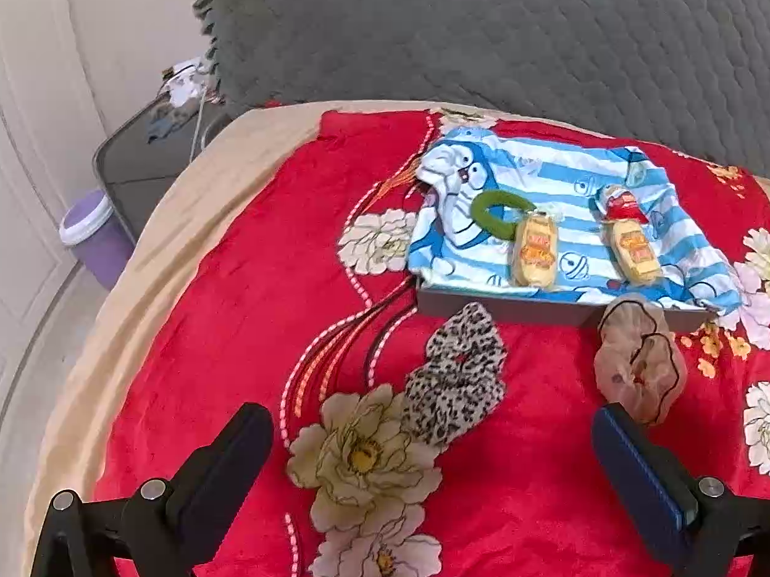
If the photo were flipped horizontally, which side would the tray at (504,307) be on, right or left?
Left
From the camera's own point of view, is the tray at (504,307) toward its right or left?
Right
